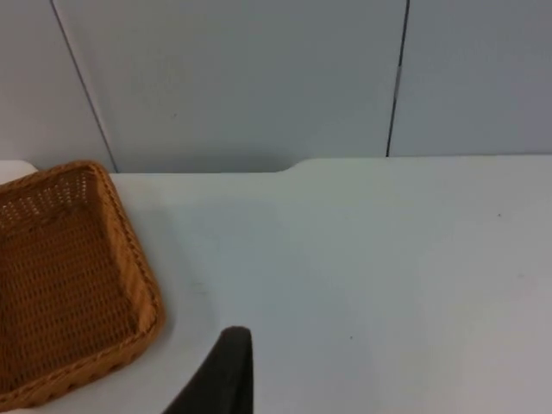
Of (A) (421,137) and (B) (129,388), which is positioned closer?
(B) (129,388)

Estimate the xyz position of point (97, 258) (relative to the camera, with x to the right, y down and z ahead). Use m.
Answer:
(-0.215, 0.044, 0.640)

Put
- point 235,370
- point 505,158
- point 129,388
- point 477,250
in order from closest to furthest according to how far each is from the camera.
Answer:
point 235,370, point 129,388, point 477,250, point 505,158

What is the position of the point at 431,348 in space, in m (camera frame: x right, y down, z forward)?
(0.160, 0.129, 0.540)

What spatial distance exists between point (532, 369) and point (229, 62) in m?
0.47

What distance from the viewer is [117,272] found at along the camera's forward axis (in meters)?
0.62

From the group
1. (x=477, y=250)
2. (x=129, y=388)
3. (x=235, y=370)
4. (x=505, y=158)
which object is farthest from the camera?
(x=505, y=158)

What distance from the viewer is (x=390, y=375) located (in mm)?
523

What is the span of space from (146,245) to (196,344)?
16.2cm

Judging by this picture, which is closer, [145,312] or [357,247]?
[145,312]

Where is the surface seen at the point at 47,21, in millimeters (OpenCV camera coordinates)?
(-258, -228, 602)

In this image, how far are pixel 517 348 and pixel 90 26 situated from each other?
0.58 metres

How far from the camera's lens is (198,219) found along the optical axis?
0.68 m

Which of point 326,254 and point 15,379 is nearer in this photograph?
point 15,379

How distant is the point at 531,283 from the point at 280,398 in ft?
1.00

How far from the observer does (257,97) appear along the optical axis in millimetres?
671

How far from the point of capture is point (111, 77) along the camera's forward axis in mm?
660

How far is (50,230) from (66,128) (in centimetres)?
15.2

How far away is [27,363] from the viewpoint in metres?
0.55

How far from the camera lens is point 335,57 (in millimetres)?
618

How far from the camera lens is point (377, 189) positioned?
2.296 ft

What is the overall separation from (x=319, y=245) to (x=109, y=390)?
0.28 meters

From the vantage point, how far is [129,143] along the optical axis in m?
0.75
